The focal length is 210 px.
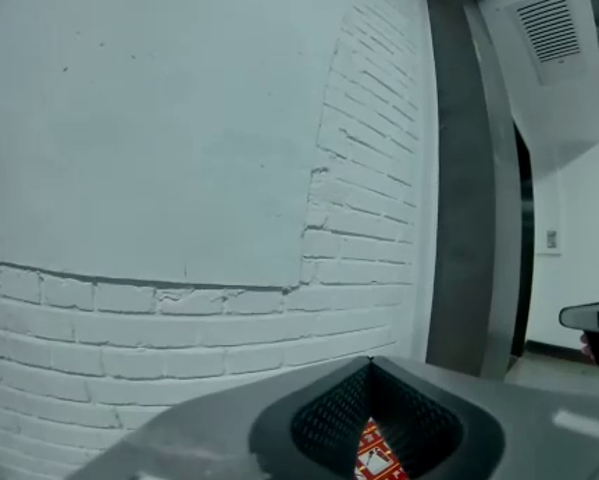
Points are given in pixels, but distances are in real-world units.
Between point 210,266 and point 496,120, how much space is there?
93.8 centimetres

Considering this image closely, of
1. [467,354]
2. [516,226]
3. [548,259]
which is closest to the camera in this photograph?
[467,354]

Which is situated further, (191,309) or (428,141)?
(428,141)

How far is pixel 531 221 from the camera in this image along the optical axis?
4.780 ft

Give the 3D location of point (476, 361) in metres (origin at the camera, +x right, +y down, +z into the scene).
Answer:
(0.477, 0.354, 0.401)

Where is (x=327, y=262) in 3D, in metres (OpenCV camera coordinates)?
(0.062, 0.051, 0.477)

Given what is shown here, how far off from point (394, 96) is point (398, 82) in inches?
3.10

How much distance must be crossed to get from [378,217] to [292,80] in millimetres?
406

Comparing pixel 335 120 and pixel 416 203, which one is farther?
pixel 416 203

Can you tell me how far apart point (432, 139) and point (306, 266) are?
0.627 metres

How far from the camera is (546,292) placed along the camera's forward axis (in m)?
1.252

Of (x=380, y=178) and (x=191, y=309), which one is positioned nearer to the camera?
(x=191, y=309)

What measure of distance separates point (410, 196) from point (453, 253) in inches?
8.92

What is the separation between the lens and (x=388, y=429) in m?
0.074

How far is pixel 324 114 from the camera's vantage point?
0.469m

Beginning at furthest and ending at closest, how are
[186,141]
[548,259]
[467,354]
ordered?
[548,259] → [467,354] → [186,141]

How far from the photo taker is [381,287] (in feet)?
1.760

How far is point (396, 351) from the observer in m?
0.561

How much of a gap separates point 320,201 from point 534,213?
284.1cm

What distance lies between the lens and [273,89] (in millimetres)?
419

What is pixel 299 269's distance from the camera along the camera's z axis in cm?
44.6

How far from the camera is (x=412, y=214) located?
583 millimetres

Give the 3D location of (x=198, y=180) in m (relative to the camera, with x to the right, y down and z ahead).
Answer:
(-0.185, -0.105, 0.375)
